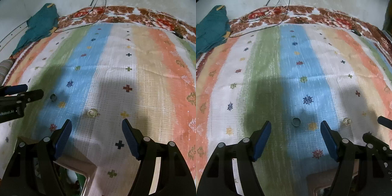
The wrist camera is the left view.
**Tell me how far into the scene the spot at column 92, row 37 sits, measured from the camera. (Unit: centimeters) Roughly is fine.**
Roughly 34 cm

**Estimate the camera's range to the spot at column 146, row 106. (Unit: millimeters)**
Roughly 168 mm

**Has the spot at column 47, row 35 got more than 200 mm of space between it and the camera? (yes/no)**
Yes

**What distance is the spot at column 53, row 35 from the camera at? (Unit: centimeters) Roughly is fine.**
Roughly 46 cm

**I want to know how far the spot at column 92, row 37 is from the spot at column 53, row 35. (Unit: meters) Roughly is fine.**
Roughly 0.33 m

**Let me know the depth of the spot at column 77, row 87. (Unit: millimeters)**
Roughly 219 mm

